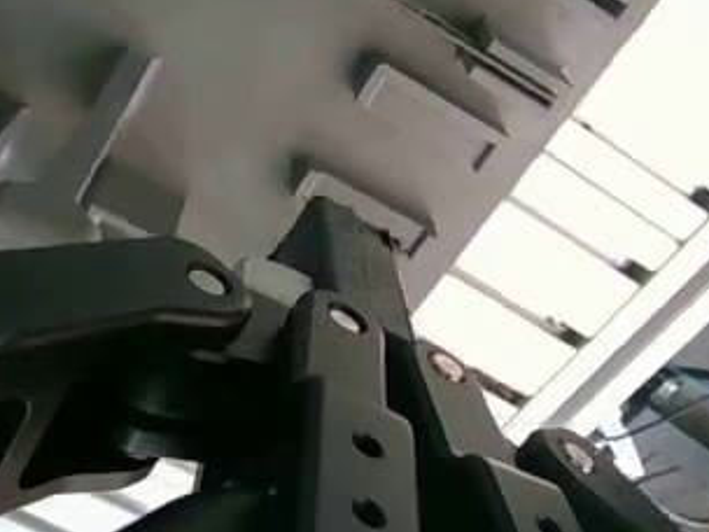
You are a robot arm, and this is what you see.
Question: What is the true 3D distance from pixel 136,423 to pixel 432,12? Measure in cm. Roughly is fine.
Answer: ~25 cm

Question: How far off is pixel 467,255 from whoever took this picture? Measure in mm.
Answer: Its depth is about 390 mm.

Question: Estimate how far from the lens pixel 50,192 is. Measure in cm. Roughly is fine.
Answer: Pixel 50,192 sits about 23 cm away.

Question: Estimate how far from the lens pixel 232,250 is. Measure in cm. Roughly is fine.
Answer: The depth is 38 cm.

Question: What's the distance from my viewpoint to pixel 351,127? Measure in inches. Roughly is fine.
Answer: Around 14 in.

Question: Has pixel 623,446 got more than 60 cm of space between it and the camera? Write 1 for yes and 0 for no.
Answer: 1

